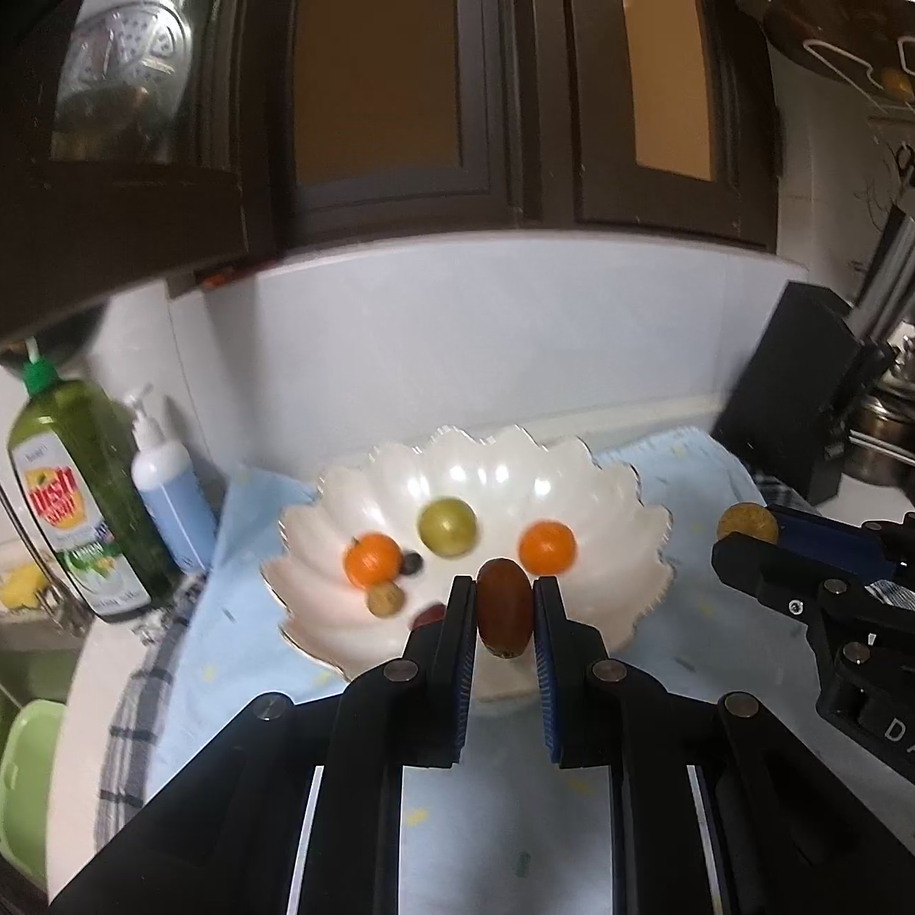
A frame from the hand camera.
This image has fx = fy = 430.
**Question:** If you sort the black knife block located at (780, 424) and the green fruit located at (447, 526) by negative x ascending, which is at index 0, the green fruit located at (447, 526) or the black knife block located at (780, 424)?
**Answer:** the black knife block

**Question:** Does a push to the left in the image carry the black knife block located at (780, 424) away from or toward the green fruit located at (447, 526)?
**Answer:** toward

